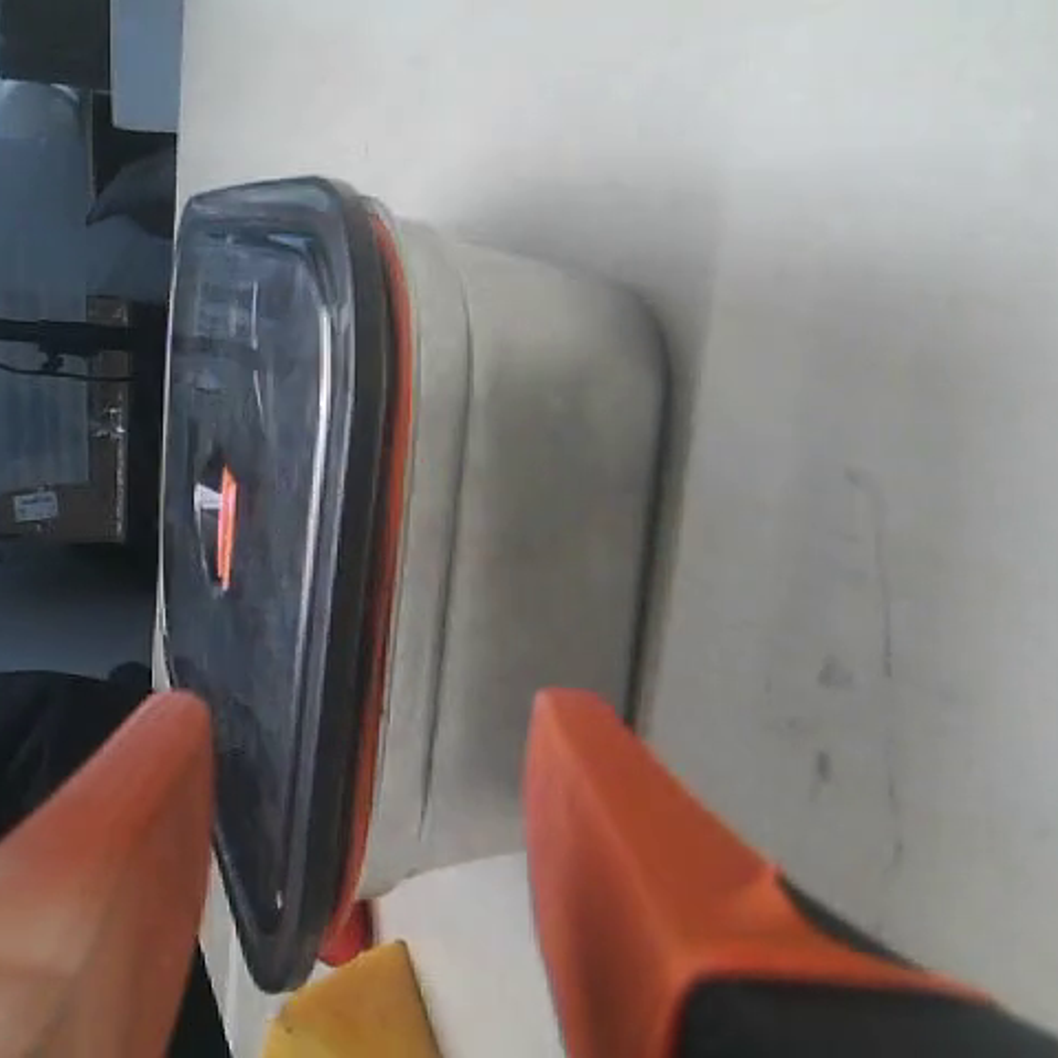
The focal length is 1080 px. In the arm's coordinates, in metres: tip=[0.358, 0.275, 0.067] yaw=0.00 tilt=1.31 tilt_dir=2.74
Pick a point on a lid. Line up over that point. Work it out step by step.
Lid: pixel (281, 336)
Where the gripper would land: (963, 741)
Offset right in the image ≈ -0.091 m
Offset up in the image ≈ 0.062 m
Image right, in the arm's axes = (cos(yaw), sin(yaw)) = (cos(0.00), sin(0.00)) = (1.000, 0.000)
Image up, in the arm's axes = (-sin(yaw), cos(yaw)) = (0.000, 1.000)
Move = offset right × image right + offset up × image up = -0.091 × (1.000, 0.000) + 0.062 × (0.000, 1.000) = (-0.091, 0.062) m
Goal = tip + move = (0.358, 0.275) + (-0.091, 0.062) = (0.267, 0.337) m
Distance to move = √((-0.091)² + 0.062²) = 0.110 m
Already lined up (within 0.02 m)? 0.110 ≥ 0.02, so no
